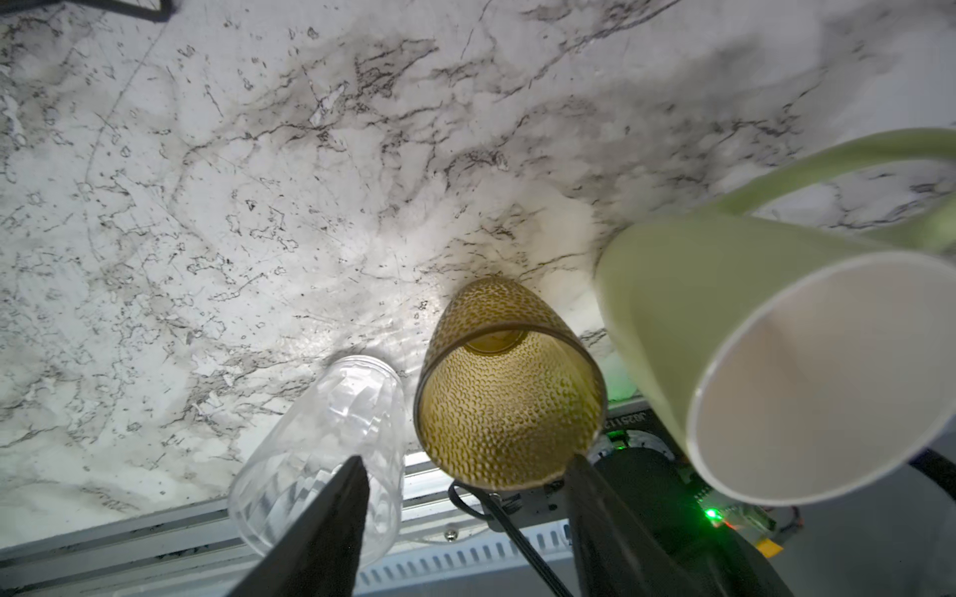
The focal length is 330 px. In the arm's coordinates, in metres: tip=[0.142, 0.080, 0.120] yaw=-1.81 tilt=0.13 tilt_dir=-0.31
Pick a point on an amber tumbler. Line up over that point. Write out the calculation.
Amber tumbler: at (509, 403)
Where the gripper would land: (459, 313)
Error right in the picture ≈ 0.025 m
Error up in the picture ≈ -0.027 m
Picture right, in the arm's axes = (cos(yaw), sin(yaw)) = (cos(-1.81), sin(-1.81)) = (-0.237, -0.972)
Picture up, in the arm's axes = (-sin(yaw), cos(yaw)) = (0.972, -0.237)
Move = error right · picture right + error up · picture up = 0.025 · (-0.237, -0.972) + (-0.027) · (0.972, -0.237) = (-0.032, -0.018) m
Goal = tip + move = (0.142, 0.080) + (-0.032, -0.018) = (0.110, 0.062) m
Distance to move = √((-0.032)² + (-0.018)²) = 0.037 m
Lined up before moving (within 0.02 m)? 0.037 ≥ 0.02, so no
